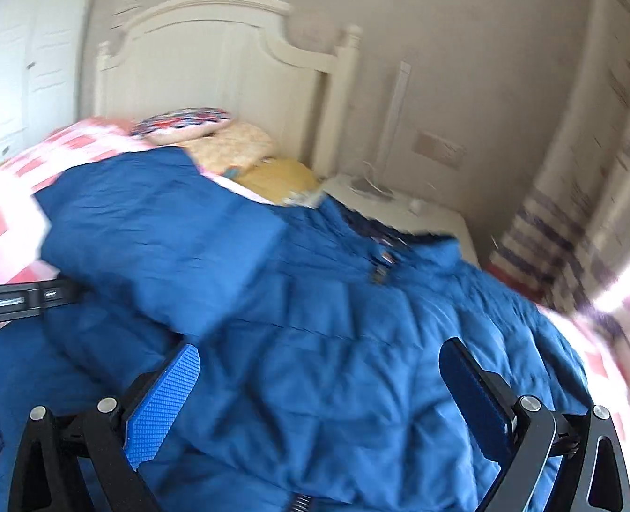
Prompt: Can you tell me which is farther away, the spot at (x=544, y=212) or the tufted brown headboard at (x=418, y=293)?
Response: no tufted brown headboard in this image

Prompt: Where in the image can you see the cream headboard?
Response: (x=225, y=56)

Prompt: Locate a large blue quilted jacket and estimate the distance from the camera (centimeters).
Response: (x=319, y=328), 19.6 cm

Prompt: Need depth of the white nightstand from the camera. In centimeters, please.
Response: 86.1

Prompt: Depth to the spot at (x=195, y=128), please. In centimeters, please.
Response: 80.0

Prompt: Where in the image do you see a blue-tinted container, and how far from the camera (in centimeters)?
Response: blue-tinted container not found

